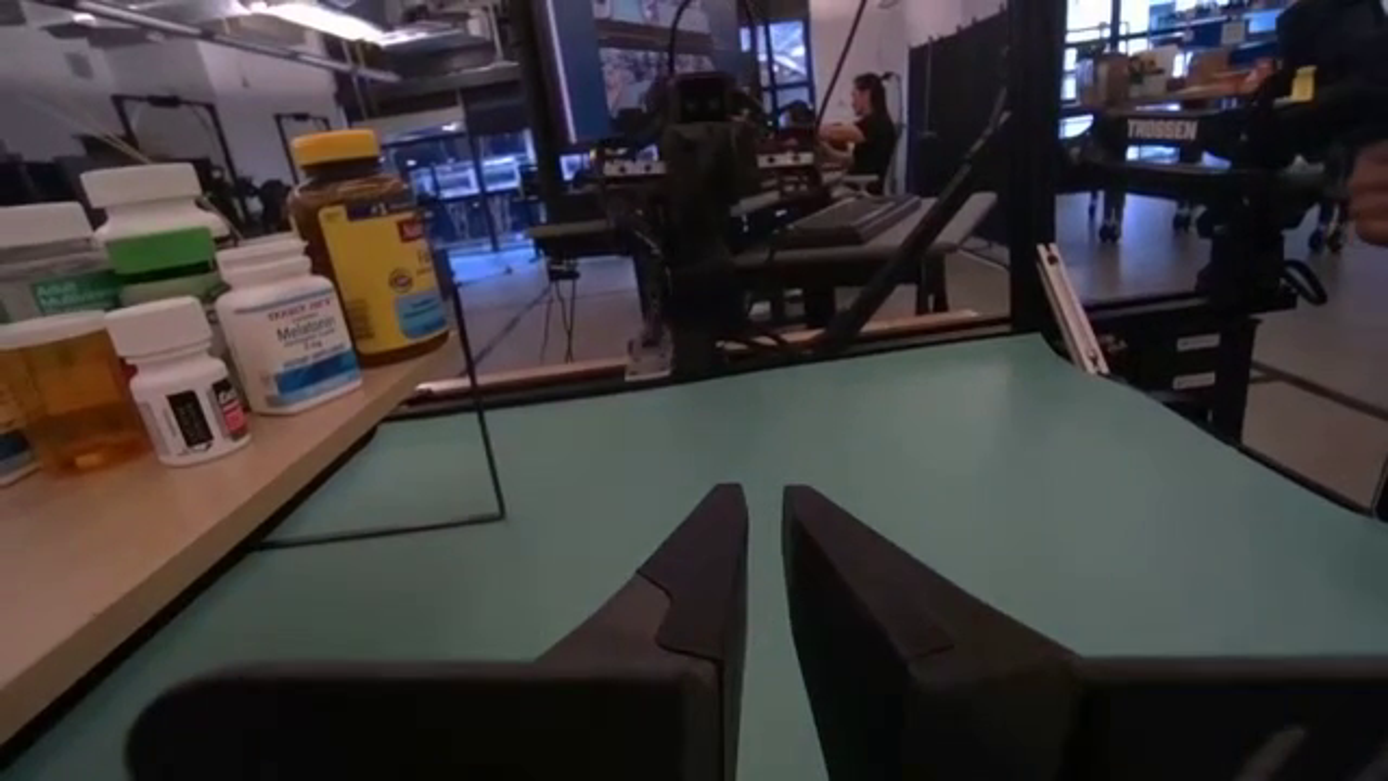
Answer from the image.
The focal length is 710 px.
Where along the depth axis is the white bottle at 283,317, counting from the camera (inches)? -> About 13.5 in.
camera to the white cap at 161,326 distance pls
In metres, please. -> Somewhere near 0.286 m.
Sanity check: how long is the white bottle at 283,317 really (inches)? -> Estimated 3.3 in.
